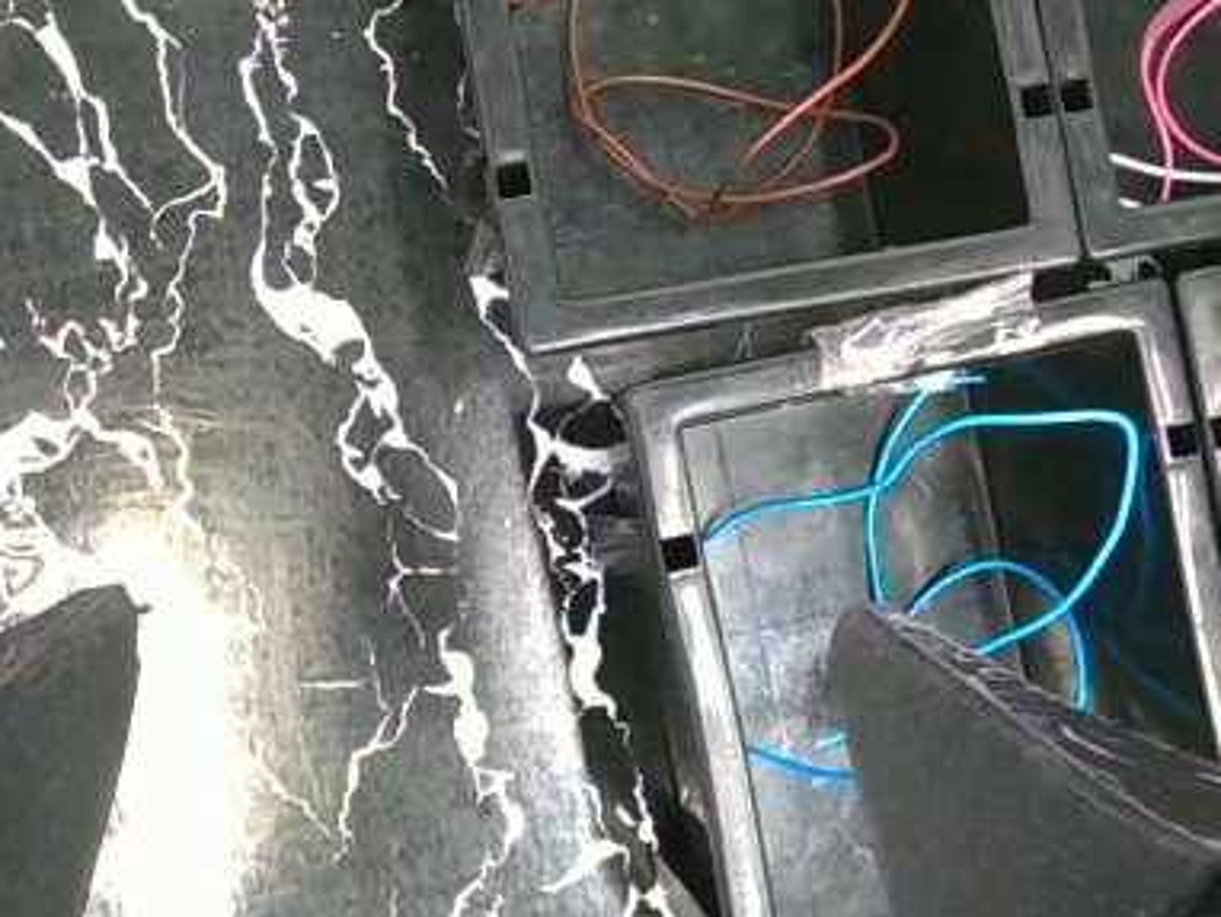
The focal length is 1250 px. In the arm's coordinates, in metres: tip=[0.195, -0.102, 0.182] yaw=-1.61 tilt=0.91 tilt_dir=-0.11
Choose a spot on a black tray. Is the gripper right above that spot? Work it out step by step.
Black tray: at (608, 266)
Spot straight below the gripper: (432, 574)
Gap right in the picture ≈ 0.044 m
Gap up in the picture ≈ 0.080 m
Picture right, in the arm's axes = (cos(yaw), sin(yaw)) = (cos(-1.61), sin(-1.61)) = (-0.039, -0.999)
Picture up, in the arm's axes = (-sin(yaw), cos(yaw)) = (0.999, -0.039)
Move = gap right × picture right + gap up × picture up = 0.044 × (-0.039, -0.999) + 0.080 × (0.999, -0.039) = (0.078, -0.047) m
New position = tip + move = (0.195, -0.102) + (0.078, -0.047) = (0.273, -0.149) m
Distance to move = √(0.078² + (-0.047)²) = 0.091 m
Lined up (within 0.02 m)? 0.091 ≥ 0.02, so no
